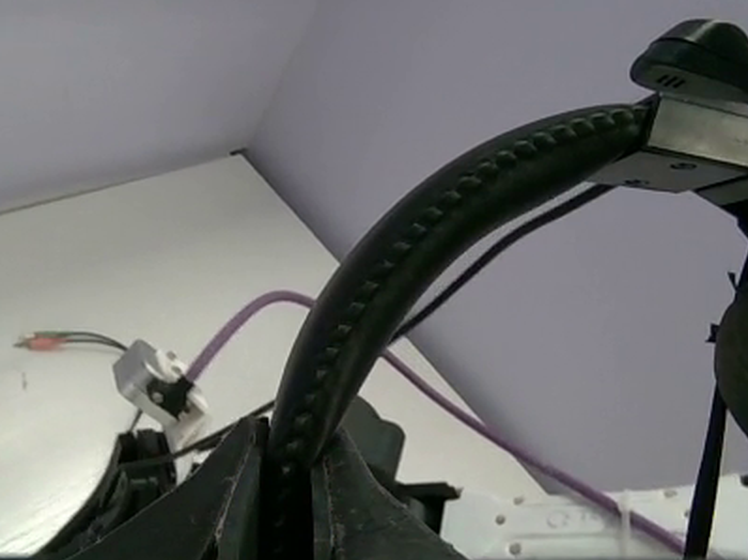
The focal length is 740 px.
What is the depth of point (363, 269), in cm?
12.0
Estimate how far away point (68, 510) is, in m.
0.63
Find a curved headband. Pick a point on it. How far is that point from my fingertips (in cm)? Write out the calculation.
Where the fingertips would meet: pixel (290, 432), depth ≈ 14.9 cm
Curved headband: pixel (465, 202), depth ≈ 12.0 cm
Forward = object depth − fingertip depth = 12.0 − 14.9 = -2.9 cm
Right of the fingertips ≈ 3.0 cm
Down from the fingertips ≈ -4.1 cm
Distance = √(forward² + right² + down²) = √((-2.9)² + 3.0² + (-4.1)²) = 5.8 cm
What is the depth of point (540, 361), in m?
0.86
